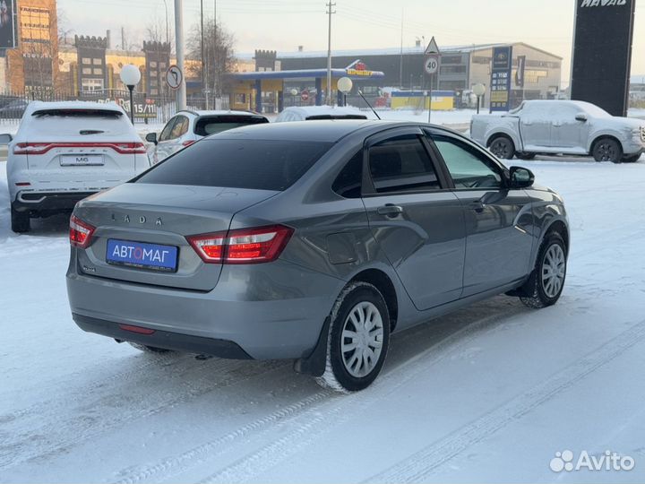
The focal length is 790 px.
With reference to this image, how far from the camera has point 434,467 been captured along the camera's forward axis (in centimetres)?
353

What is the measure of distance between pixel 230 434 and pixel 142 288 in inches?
34.4

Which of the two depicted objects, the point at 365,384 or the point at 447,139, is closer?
the point at 365,384

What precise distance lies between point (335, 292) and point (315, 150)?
0.93m

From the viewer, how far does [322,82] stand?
238 ft

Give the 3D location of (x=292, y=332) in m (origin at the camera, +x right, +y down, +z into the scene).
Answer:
(-0.15, 0.46, 4.01)

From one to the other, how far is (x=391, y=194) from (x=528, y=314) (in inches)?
83.3

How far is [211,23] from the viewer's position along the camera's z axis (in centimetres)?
6625

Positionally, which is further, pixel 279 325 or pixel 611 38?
pixel 611 38

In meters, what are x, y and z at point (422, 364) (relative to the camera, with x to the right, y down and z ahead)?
(0.63, 0.77, 4.96)

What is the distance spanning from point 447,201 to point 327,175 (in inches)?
42.4

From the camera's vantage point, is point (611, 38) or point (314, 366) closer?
point (314, 366)

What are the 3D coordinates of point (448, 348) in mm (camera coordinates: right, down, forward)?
(846, 714, 5285)

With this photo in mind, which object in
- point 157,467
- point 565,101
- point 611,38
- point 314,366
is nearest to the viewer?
point 157,467

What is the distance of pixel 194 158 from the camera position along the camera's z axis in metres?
4.97

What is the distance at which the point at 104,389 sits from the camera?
14.9 ft

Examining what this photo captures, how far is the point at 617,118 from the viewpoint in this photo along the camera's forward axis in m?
20.4

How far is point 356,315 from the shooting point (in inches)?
172

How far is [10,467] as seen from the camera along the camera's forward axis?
11.6 ft

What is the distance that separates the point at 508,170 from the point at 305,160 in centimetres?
213

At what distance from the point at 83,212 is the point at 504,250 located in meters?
2.93

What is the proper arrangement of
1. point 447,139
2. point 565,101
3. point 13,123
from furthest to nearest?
1. point 13,123
2. point 565,101
3. point 447,139

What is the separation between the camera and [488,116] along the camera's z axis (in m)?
22.0
